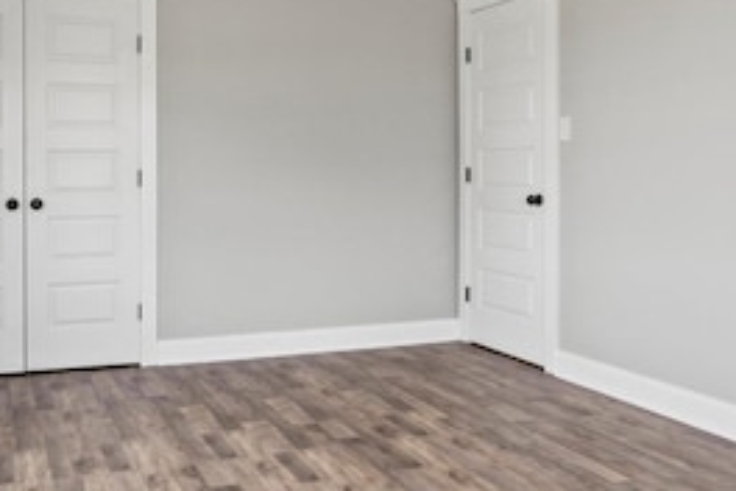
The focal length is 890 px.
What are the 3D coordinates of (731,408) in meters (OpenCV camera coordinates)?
(1.48, 0.66, 3.78)

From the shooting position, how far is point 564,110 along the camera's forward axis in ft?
15.4

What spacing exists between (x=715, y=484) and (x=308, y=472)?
1440 mm

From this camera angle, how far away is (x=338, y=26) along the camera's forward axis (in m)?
5.35

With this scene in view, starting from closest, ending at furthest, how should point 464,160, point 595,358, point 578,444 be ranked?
point 578,444 → point 595,358 → point 464,160

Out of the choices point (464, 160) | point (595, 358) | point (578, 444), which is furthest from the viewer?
point (464, 160)

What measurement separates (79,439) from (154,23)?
2.40m

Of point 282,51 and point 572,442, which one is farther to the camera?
point 282,51

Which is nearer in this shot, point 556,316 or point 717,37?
point 717,37

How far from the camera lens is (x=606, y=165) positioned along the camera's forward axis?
4443 mm

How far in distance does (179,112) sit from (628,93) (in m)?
2.44

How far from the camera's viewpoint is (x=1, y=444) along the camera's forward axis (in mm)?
3579

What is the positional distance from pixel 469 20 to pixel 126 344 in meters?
2.85

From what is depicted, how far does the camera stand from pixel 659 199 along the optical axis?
13.5 feet

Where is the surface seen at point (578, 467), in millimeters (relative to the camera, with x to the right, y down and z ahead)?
(776, 818, 3406)

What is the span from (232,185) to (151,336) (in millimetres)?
981

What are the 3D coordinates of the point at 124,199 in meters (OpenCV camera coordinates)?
(-1.38, -0.27, 4.92)

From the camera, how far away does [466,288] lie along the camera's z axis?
5674 millimetres

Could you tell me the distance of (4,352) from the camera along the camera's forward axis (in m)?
4.76

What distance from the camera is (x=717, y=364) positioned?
152 inches

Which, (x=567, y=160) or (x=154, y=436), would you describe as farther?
(x=567, y=160)

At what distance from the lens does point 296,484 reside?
125 inches

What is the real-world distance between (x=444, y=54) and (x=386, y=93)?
483 millimetres
